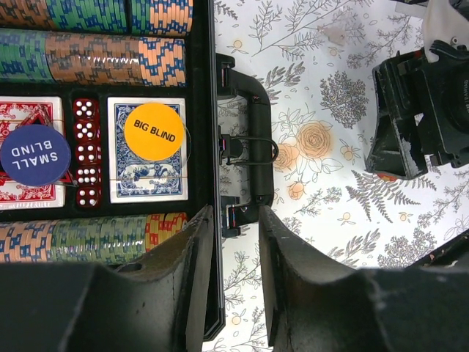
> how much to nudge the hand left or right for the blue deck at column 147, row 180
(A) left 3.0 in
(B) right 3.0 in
A
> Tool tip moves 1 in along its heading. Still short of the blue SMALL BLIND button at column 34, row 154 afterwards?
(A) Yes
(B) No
A
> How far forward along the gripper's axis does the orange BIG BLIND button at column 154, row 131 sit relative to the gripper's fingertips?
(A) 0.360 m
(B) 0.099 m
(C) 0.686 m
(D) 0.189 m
B
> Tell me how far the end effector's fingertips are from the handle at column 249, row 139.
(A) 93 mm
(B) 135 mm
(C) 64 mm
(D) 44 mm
B
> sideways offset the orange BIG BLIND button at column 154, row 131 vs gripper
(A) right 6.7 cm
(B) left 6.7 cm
B
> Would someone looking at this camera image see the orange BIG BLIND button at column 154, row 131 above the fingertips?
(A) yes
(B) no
A
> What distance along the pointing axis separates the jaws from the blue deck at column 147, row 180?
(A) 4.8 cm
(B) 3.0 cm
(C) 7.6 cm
C
